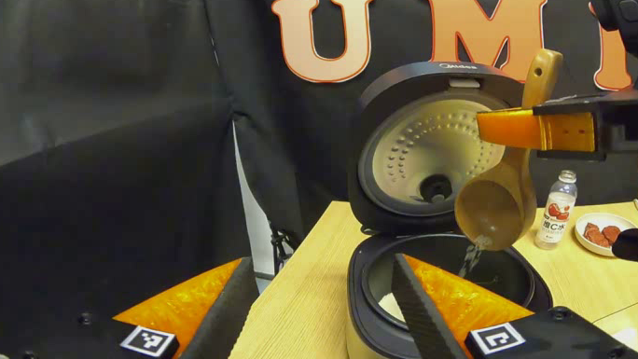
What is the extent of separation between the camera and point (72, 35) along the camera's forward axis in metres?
0.398

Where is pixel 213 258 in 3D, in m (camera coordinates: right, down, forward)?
(-0.383, 0.340, 1.017)

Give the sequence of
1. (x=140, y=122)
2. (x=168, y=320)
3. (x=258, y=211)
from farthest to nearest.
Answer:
(x=258, y=211), (x=140, y=122), (x=168, y=320)

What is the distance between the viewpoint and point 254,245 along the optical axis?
1.307 m

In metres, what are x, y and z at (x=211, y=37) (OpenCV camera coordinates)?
(-0.374, -0.542, 0.867)

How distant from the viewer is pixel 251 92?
3.193ft

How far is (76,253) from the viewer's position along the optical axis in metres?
0.474

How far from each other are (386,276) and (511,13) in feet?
2.450

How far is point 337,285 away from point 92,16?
2.776 ft

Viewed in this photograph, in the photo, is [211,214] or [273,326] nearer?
[273,326]

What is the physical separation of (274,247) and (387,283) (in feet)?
3.120

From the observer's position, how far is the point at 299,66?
0.854 m

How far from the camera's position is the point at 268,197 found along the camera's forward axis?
116.5 cm

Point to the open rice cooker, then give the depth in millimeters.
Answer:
(379, 333), 251 millimeters

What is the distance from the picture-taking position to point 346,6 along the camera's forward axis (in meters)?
0.697

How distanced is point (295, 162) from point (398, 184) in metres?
0.760

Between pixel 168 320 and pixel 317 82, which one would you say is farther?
pixel 317 82

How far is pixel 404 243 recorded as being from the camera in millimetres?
394

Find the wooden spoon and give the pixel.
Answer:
(501, 202)
